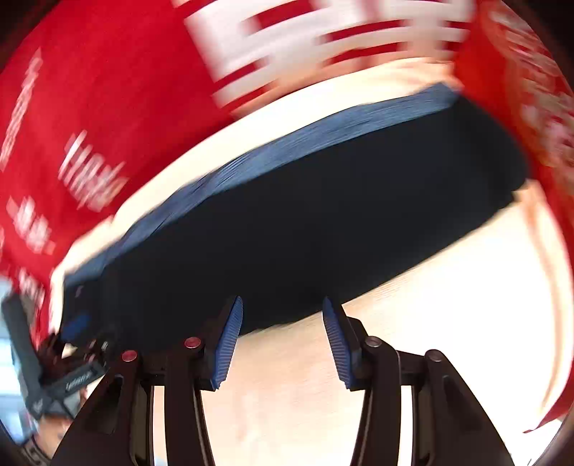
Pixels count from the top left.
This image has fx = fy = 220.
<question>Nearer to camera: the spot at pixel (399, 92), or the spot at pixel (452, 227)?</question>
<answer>The nearer to the camera, of the spot at pixel (399, 92) and the spot at pixel (452, 227), is the spot at pixel (452, 227).</answer>
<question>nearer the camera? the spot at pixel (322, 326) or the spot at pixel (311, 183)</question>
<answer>Of the two, the spot at pixel (322, 326) and the spot at pixel (311, 183), the one nearest the camera is the spot at pixel (322, 326).</answer>
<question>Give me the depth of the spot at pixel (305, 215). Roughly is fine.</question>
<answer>Measured from the camera, the spot at pixel (305, 215) is 7 inches away.</answer>
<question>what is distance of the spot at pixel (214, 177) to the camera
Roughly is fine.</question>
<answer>The spot at pixel (214, 177) lies at roughly 8 inches from the camera.</answer>
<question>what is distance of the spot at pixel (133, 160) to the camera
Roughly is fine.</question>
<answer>By my estimate, the spot at pixel (133, 160) is 9 inches from the camera.</answer>
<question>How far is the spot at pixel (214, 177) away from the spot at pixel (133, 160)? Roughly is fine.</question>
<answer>The real-world distance between the spot at pixel (214, 177) and the spot at pixel (133, 160) is approximately 6 inches.</answer>
